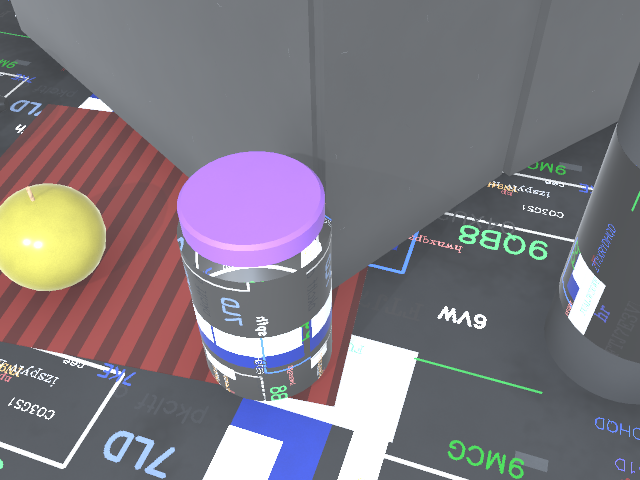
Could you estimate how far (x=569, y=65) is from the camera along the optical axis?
1.576ft

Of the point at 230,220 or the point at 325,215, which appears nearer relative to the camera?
the point at 230,220

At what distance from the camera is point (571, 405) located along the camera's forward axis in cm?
38.9

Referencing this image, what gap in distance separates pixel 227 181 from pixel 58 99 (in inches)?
14.41

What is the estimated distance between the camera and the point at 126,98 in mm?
561

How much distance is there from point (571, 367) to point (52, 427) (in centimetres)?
30.6

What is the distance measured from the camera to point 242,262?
306 mm

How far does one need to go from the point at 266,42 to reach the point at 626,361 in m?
0.260

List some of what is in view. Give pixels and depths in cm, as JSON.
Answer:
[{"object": "jar", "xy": [259, 272], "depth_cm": 31.2}]

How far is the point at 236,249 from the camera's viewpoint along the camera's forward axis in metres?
0.301

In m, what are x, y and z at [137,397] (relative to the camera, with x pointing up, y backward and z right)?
(-0.094, -0.397, -0.109)

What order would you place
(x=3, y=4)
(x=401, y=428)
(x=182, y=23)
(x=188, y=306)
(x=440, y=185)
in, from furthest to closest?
(x=3, y=4) > (x=440, y=185) > (x=188, y=306) > (x=182, y=23) > (x=401, y=428)

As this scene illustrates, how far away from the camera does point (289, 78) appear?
0.350 m

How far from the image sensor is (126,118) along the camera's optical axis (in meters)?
0.587

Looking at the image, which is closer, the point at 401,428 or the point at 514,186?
the point at 401,428

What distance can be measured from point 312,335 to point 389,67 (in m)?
0.152

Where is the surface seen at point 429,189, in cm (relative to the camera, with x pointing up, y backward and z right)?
(3.5, -46.7, 7.7)

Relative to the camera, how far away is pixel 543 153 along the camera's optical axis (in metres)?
0.537
